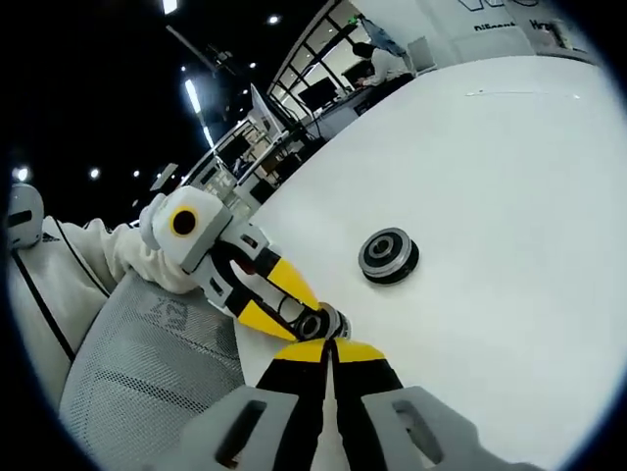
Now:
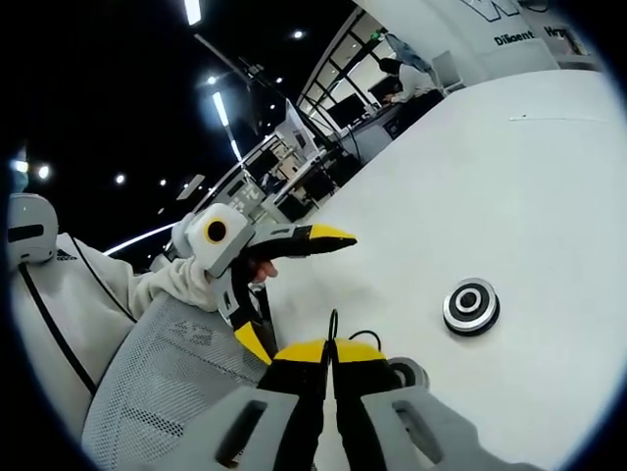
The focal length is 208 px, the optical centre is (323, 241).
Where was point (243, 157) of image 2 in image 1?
[215, 143]
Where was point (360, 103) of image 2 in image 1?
[331, 86]
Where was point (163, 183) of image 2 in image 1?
[136, 173]
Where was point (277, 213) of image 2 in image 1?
[250, 198]
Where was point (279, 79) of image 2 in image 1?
[253, 65]
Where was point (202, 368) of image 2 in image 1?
[165, 331]
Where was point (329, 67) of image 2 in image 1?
[304, 51]
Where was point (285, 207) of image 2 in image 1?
[257, 192]
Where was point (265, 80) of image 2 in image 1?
[234, 67]
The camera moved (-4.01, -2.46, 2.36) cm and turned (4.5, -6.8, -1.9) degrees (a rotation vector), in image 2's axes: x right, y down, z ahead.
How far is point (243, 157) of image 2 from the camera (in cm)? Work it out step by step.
Same point in image 1: (215, 143)
Lens distortion: too large to triangulate
Depth ≈ 516.4 cm
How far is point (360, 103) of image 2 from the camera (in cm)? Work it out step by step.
Same point in image 1: (331, 86)
Lens distortion: too large to triangulate
Depth ≈ 238.9 cm
